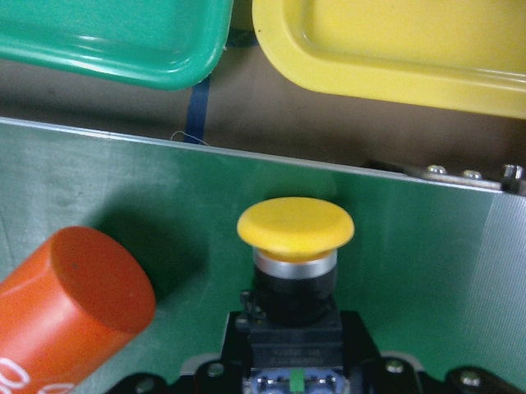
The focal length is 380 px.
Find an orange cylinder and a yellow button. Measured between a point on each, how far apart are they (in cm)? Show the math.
Orange cylinder: at (79, 299), depth ≈ 12.0 cm
Yellow button: at (292, 229), depth ≈ 12.5 cm
Offset in the image plane ≈ 7.1 cm
Depth offset = 12.5 - 12.0 = 0.5 cm
Distance = sqrt(offset in the image plane^2 + depth offset^2) = sqrt(7.1^2 + 0.5^2) = 7.1 cm
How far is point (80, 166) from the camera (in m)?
0.14
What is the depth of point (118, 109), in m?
0.21
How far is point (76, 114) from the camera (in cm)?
21.1
